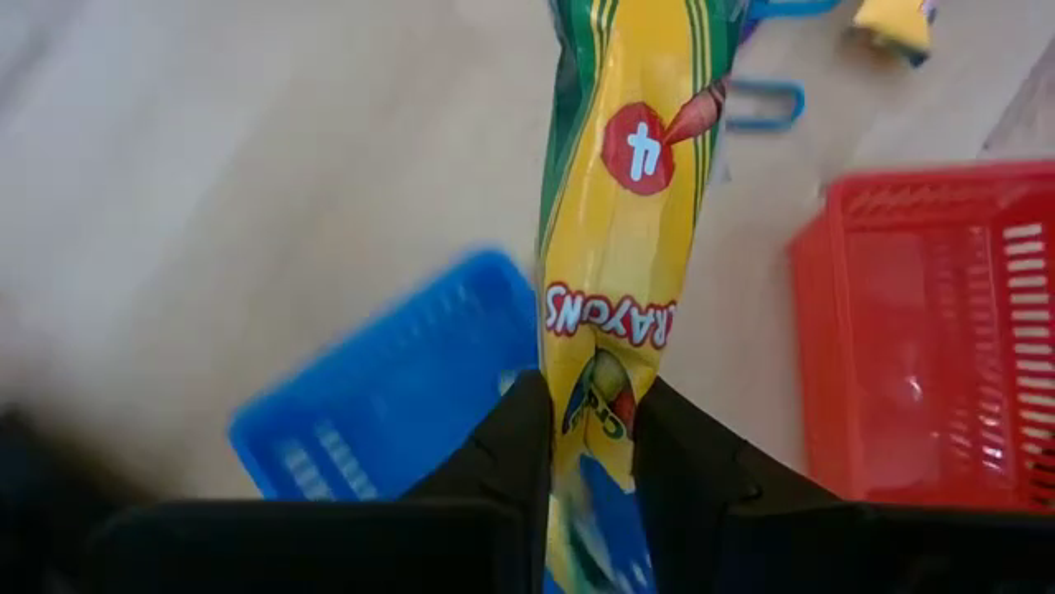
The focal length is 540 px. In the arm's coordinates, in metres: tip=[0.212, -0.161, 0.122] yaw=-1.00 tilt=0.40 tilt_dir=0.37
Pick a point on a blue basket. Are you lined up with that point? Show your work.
Blue basket: at (356, 428)
Going straight down, the gripper lands at: (581, 395)
Gap right in the image ≈ -0.074 m
Gap up in the image ≈ -0.028 m
Image right, in the arm's axes = (cos(yaw), sin(yaw)) = (cos(-1.00), sin(-1.00)) = (0.540, -0.841)
Image up, in the arm's axes = (-sin(yaw), cos(yaw)) = (0.841, 0.540)
Move = gap right × image right + gap up × image up = -0.074 × (0.540, -0.841) + (-0.028) × (0.841, 0.540) = (-0.064, 0.047) m
New position = tip + move = (0.212, -0.161) + (-0.064, 0.047) = (0.148, -0.114) m
Distance to move = √((-0.064)² + 0.047²) = 0.079 m
Lined up (within 0.02 m)? 0.079 ≥ 0.02, so no
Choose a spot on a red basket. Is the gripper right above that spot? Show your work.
Red basket: at (925, 249)
Going straight down, the gripper lands at: (581, 395)
Gap right in the image ≈ 0.165 m
Gap up in the image ≈ 0.045 m
Image right, in the arm's axes = (cos(yaw), sin(yaw)) = (cos(-1.00), sin(-1.00)) = (0.540, -0.841)
Image up, in the arm's axes = (-sin(yaw), cos(yaw)) = (0.841, 0.540)
Move = gap right × image right + gap up × image up = 0.165 × (0.540, -0.841) + 0.045 × (0.841, 0.540) = (0.127, -0.114) m
New position = tip + move = (0.212, -0.161) + (0.127, -0.114) = (0.339, -0.275) m
Distance to move = √(0.127² + (-0.114)²) = 0.171 m
Lined up (within 0.02 m)? 0.171 ≥ 0.02, so no
